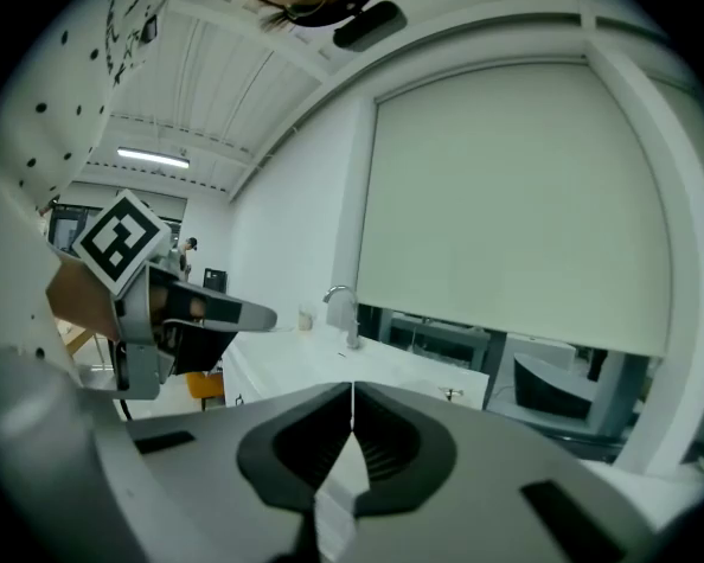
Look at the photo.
[request] Is point column 485, row 240 at less than 0.34 m from the camera? Reply YES or NO.
[reply] NO
[request] What is the Euclidean distance between point column 247, row 164 and point column 369, row 334? Tell me briefly.
[reply] Looks like 3.40 m.
[request] How far is point column 369, row 334 from me, looking through this camera? Tell me briefly.
[reply] Depth: 1.20 m.
[request] Distance from camera to point column 270, row 247: does it exceed 3 m? Reply YES or NO.
[reply] NO
[request] I'd like the distance from the camera to point column 247, row 164. Tell me briefly.
[reply] Around 2.55 m.
[request] Range to point column 280, row 194? Tell me briefly.
[reply] Maybe 1.61 m.
[request] Need depth of point column 210, row 276 from the camera. Answer in a sentence.
[reply] That's 3.27 m.
